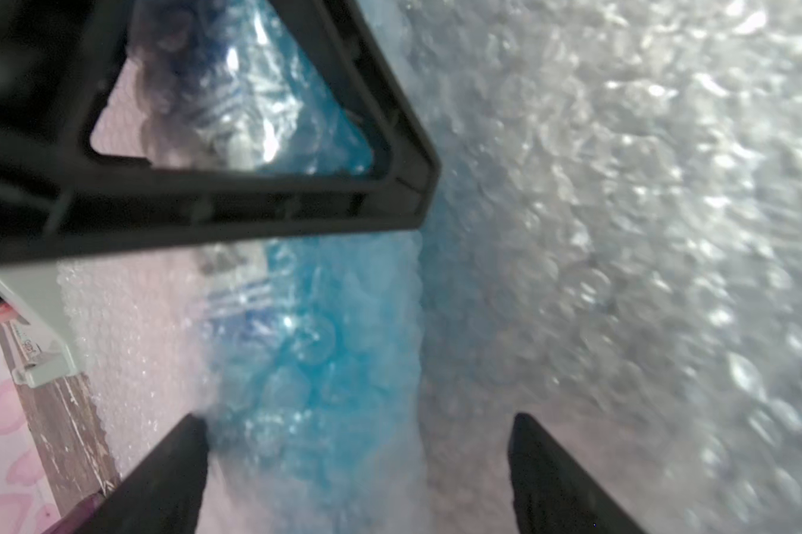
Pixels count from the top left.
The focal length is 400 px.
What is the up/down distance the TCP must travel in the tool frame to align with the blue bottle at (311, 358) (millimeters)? up: 26 mm
